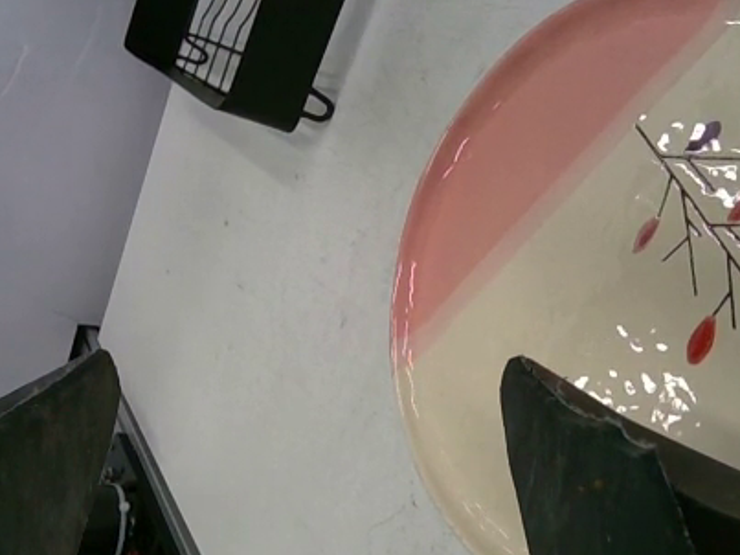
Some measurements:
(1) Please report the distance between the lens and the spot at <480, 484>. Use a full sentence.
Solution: The z-distance from the camera to the spot at <480, 484> is 27 centimeters.
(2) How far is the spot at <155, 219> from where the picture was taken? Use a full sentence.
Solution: Along the camera's viewing axis, the spot at <155, 219> is 72 centimeters out.
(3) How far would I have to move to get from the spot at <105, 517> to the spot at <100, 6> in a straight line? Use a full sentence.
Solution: The segment joining the spot at <105, 517> and the spot at <100, 6> has a length of 51 centimeters.
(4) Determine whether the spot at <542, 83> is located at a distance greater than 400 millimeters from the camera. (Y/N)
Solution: N
